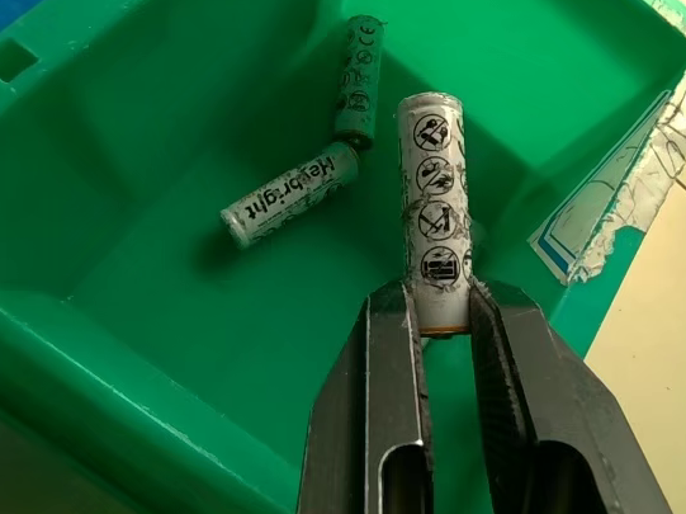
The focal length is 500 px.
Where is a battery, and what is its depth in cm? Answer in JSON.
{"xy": [284, 197], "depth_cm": 16.2}
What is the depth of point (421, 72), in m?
0.21
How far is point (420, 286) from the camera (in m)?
0.10
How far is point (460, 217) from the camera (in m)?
0.10
